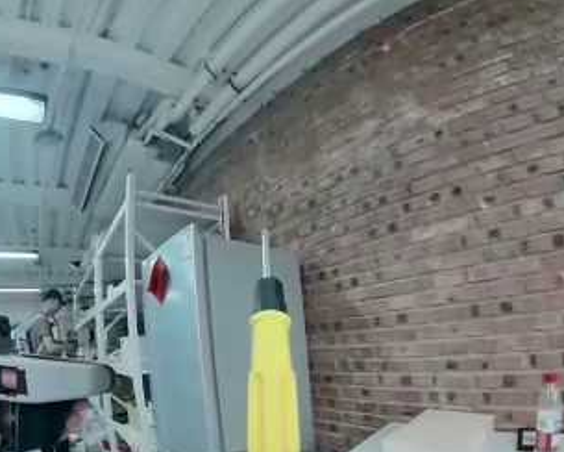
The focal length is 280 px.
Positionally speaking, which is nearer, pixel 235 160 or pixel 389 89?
pixel 389 89

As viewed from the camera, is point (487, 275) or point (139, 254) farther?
point (139, 254)

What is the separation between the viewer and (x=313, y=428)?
108.0 cm

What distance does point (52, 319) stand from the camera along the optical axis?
79.75 inches

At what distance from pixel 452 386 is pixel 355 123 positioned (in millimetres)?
1157

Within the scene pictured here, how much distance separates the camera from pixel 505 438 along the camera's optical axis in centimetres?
55.2

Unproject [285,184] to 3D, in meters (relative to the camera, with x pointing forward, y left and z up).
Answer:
(1.550, -0.020, 0.223)

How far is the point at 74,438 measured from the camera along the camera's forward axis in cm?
177.0

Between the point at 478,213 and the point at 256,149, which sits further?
the point at 256,149

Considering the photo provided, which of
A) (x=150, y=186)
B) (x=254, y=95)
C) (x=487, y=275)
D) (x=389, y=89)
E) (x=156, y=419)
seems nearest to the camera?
(x=487, y=275)

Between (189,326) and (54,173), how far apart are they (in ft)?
8.93

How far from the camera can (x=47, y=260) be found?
12.262 feet

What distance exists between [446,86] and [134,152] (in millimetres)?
2019

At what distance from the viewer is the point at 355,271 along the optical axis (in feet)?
3.77

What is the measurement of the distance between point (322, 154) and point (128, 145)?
1.46 metres

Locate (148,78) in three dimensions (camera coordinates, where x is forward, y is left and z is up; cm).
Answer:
(170.6, 81.1, 97.5)

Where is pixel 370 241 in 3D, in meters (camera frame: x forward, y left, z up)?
(1.134, -0.360, -0.054)

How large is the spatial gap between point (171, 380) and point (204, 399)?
242 mm

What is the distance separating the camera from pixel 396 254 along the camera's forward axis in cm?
104.6

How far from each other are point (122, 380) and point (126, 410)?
0.25m

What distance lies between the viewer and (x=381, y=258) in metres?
1.09

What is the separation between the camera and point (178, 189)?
2.52 m

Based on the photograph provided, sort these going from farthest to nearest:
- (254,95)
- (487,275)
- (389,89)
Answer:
(254,95) > (389,89) > (487,275)
